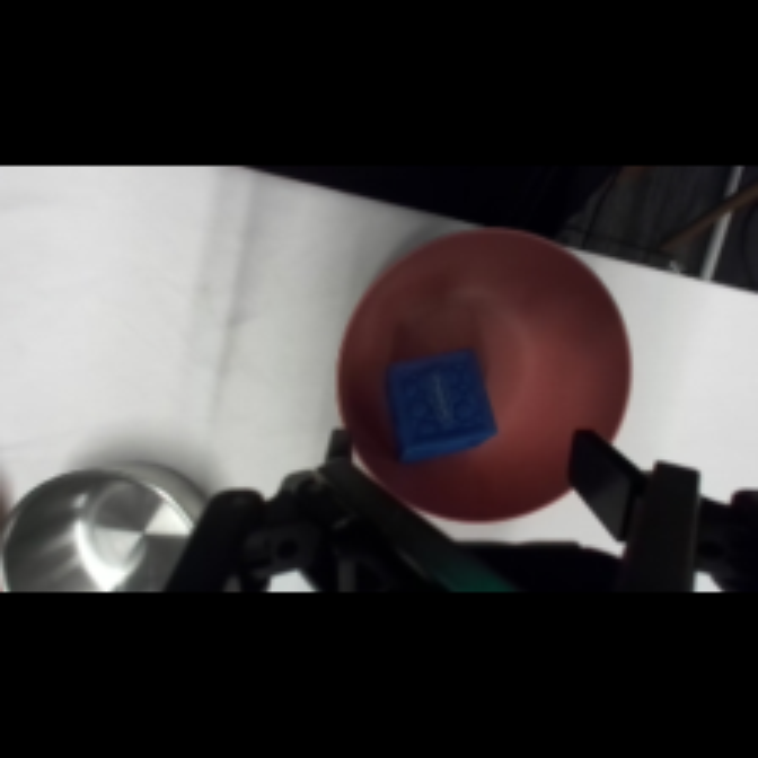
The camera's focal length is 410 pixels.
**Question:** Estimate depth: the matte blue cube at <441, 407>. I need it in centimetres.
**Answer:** 26.3 cm, roughly.

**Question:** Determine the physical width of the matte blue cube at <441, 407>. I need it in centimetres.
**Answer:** About 5.9 cm, judging by the image.

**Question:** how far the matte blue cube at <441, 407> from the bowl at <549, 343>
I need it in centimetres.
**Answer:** Best guess: 9.4 cm.

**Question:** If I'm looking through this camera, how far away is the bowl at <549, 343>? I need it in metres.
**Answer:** Looks like 0.287 m.

